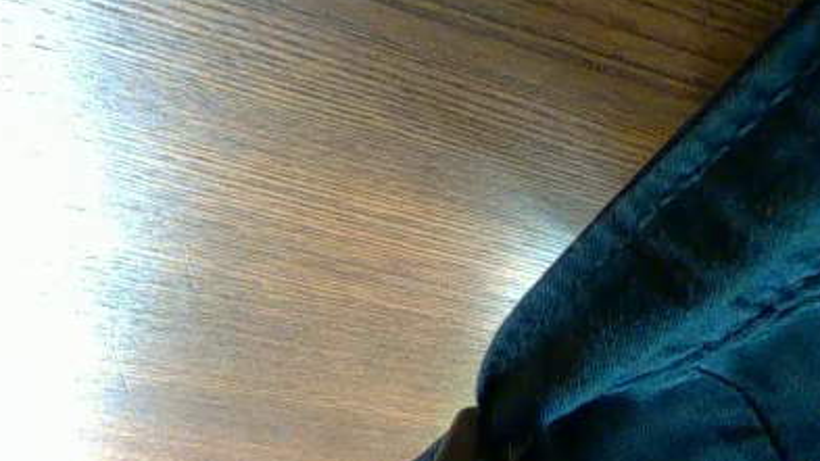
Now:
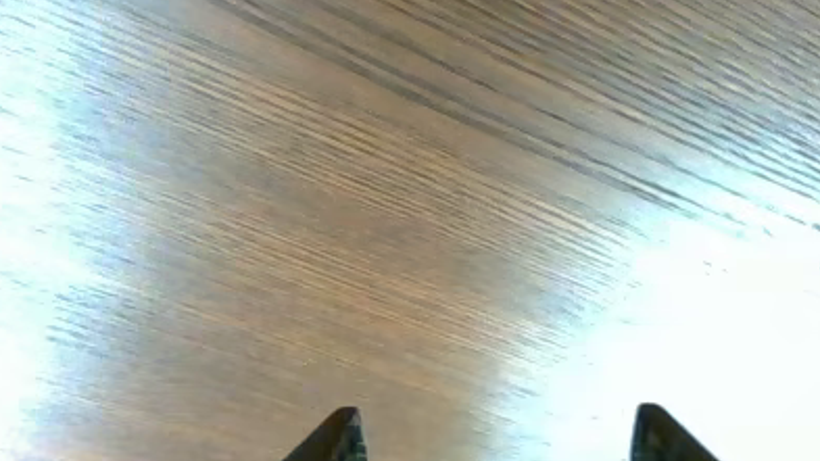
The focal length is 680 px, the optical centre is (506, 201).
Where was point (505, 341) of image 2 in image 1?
[486, 250]
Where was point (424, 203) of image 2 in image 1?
[374, 107]
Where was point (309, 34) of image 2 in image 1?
out of view
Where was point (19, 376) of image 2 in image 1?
[2, 343]
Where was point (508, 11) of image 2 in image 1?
out of view
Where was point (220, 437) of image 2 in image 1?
[216, 383]
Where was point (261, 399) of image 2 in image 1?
[249, 339]
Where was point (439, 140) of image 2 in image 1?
[376, 33]
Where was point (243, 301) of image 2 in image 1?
[207, 238]
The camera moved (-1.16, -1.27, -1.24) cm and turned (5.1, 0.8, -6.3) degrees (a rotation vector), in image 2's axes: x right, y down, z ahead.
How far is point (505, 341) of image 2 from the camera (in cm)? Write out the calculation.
Match in image 1: (486, 250)
Lens distortion: small
With the camera's turn undone = (486, 250) rotated by (-5.1, -0.8, 6.3) degrees = (468, 308)
Disparity in x = 468 - 505 = -37 px
Pixels from centre = 468 - 506 = -38 px
Depth = (focal length * move right - pixels from centre * move ahead) / disparity = (680 * (-1.16) - (-38) * (-1.24)) / (-37) = (-788.8 - 47.12) / (-37) = -835.92 / (-37) = 22.6 cm
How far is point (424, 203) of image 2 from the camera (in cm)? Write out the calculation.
Match in image 1: (374, 107)
Lens distortion: small
With the camera's turn undone = (374, 107) rotated by (-5.1, -0.8, 6.3) degrees = (373, 154)
Disparity in x = 373 - 424 = -51 px
Pixels from centre = 373 - 506 = -133 px
Depth = (focal length * move right - pixels from centre * move ahead) / disparity = (680 * (-1.16) - (-133) * (-1.24)) / (-51) = (-788.8 - 164.92) / (-51) = -953.72 / (-51) = 18.7 cm
